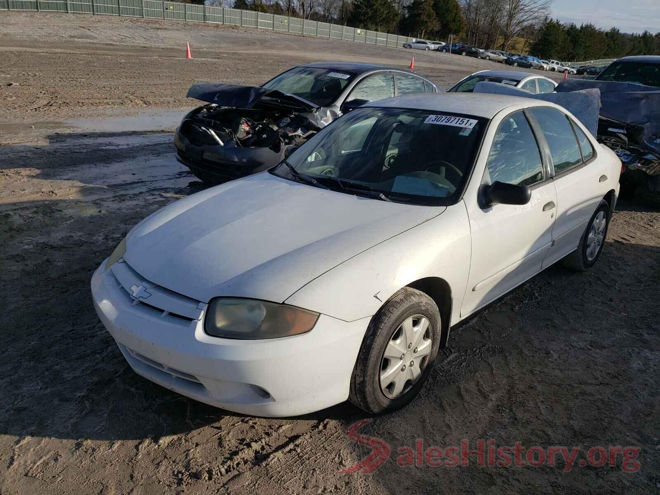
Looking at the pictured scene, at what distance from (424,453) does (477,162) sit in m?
1.76

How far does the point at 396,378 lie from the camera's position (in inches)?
113

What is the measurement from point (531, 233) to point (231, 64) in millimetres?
21711

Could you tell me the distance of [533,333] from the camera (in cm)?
390

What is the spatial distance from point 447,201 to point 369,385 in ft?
3.91

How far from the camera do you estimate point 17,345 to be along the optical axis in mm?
3387

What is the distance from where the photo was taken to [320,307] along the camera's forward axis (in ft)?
8.05

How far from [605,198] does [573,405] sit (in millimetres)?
2518

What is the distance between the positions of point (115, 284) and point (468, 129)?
7.80 ft

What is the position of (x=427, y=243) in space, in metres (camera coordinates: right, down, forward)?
(0.52, -0.02, 2.89)

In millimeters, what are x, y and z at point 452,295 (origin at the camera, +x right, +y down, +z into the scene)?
(705, 276, 3113)

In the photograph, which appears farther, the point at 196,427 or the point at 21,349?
the point at 21,349

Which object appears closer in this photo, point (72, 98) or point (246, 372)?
point (246, 372)

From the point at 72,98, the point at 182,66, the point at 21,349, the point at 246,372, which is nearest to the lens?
the point at 246,372

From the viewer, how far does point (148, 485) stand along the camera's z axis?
7.96 feet

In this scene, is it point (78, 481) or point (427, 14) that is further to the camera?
point (427, 14)

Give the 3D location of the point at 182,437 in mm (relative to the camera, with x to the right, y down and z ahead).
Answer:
(-743, 954, 2723)

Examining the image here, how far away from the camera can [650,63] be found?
29.4 feet

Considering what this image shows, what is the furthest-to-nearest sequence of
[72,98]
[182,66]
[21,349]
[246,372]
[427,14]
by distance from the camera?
[427,14], [182,66], [72,98], [21,349], [246,372]

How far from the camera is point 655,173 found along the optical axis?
22.1 ft

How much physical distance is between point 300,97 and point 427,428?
18.6 feet

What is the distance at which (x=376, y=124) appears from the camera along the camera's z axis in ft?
13.2

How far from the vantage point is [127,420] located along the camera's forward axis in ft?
9.20
